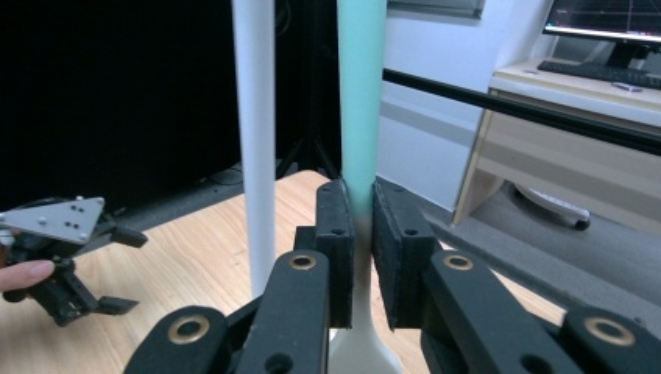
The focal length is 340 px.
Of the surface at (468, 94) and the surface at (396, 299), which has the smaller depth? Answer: the surface at (396, 299)
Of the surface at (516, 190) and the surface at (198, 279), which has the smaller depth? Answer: the surface at (198, 279)
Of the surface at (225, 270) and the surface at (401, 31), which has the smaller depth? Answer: the surface at (225, 270)
